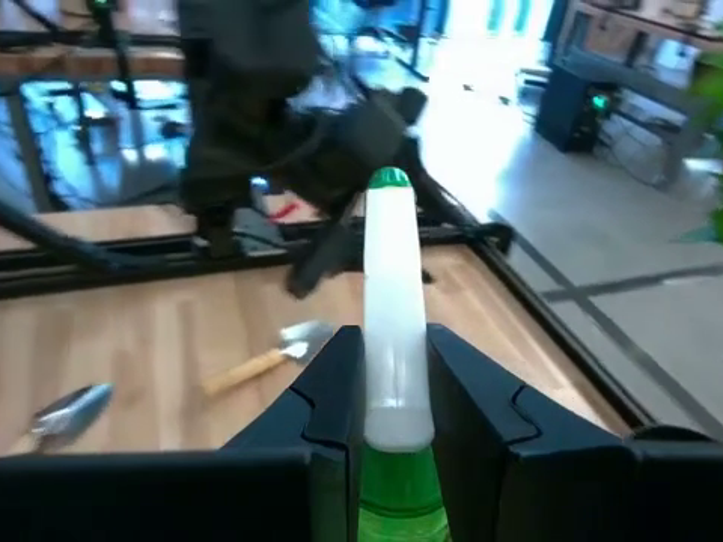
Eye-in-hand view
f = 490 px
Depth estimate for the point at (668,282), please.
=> The camera is 7.7 ft from the point at (668,282).
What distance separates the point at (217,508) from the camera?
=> 0.1 ft, roughly.
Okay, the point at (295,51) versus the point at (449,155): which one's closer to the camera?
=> The point at (295,51) is the nearer one.
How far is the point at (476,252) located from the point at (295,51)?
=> Roughly 1.7 ft in a straight line.
